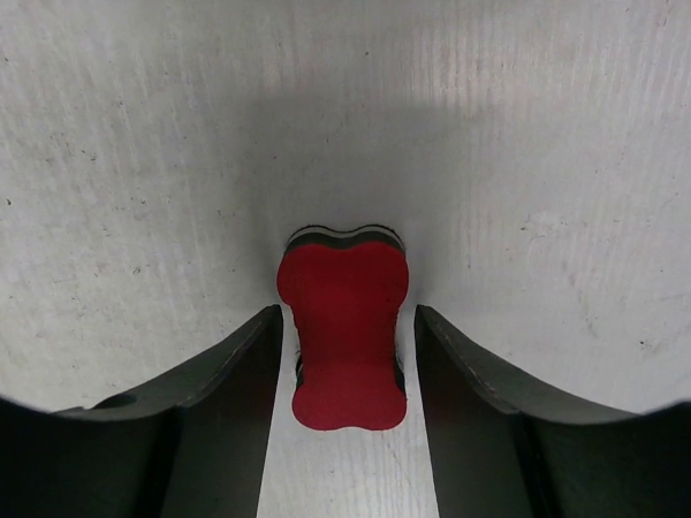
the point at column 675, row 256 observed depth (millimetres) = 143
the point at column 509, row 452 depth value (millimetres) = 60
the point at column 675, row 256 → the point at column 509, row 452 length (millimetres) = 122
the point at column 370, row 418 depth (millimetres) = 152
which farther the point at column 510, row 487 or the point at column 303, row 435 = point at column 303, row 435
the point at column 395, row 225 depth (from camera) (millimetres) = 143
